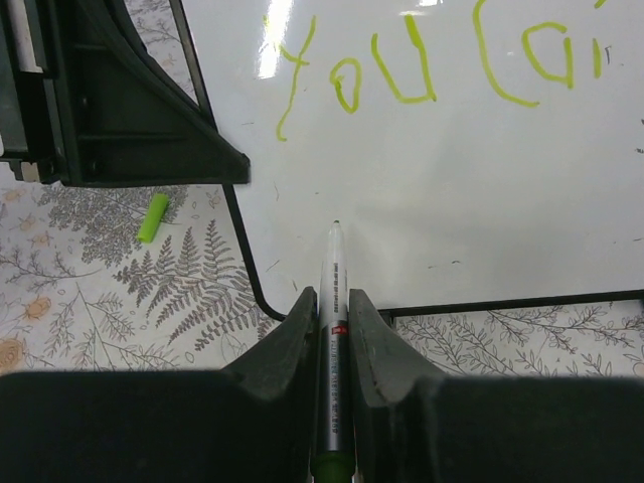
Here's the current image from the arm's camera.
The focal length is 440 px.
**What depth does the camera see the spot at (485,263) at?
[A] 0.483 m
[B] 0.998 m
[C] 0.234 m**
[C] 0.234 m

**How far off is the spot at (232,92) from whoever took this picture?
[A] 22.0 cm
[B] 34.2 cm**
[A] 22.0 cm

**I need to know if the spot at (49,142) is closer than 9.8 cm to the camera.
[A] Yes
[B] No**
[B] No

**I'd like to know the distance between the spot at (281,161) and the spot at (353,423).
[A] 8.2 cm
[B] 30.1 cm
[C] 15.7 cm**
[C] 15.7 cm

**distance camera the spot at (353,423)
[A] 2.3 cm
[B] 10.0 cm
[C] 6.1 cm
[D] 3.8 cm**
[B] 10.0 cm

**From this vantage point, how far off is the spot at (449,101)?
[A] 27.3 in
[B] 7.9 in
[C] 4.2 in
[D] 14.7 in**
[B] 7.9 in

